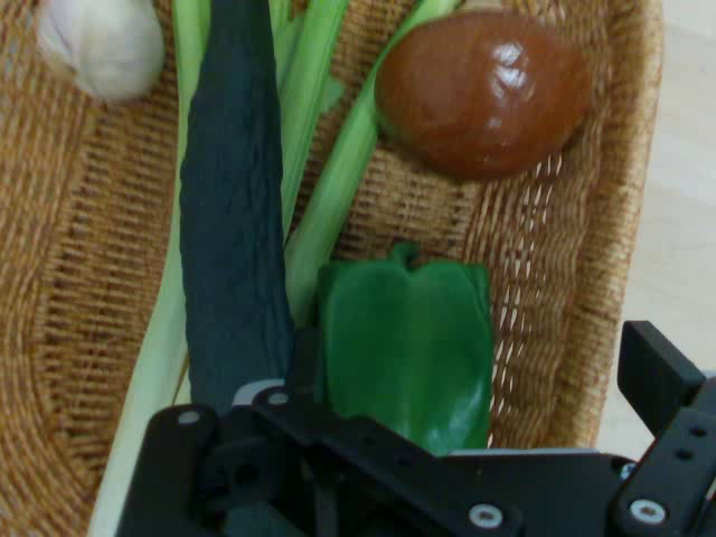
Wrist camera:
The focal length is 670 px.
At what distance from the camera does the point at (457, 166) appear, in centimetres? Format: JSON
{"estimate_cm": 25.5}
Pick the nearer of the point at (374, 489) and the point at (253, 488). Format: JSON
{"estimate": "point at (374, 489)"}
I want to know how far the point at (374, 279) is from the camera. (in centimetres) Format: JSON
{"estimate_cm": 23.9}
